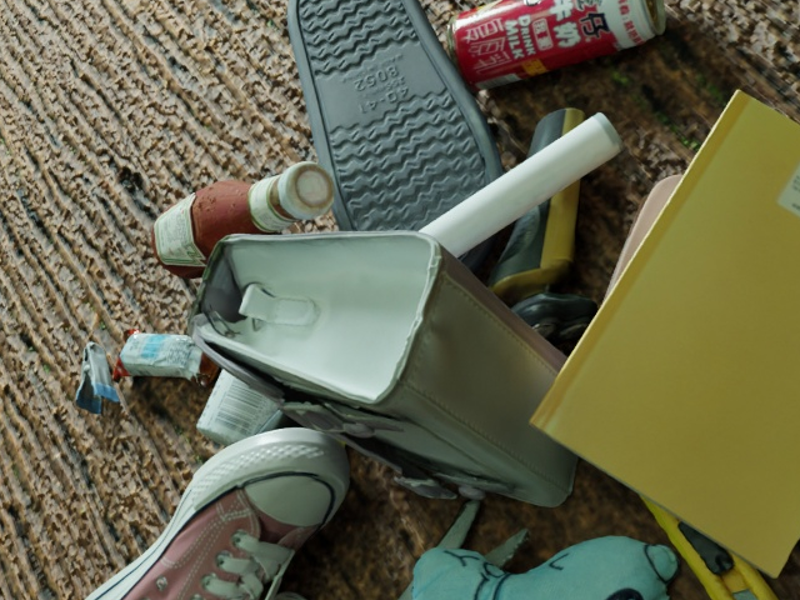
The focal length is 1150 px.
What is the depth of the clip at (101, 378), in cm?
87.6
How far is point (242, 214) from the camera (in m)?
0.745
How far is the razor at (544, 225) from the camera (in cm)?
69.7
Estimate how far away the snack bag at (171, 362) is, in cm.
84.1
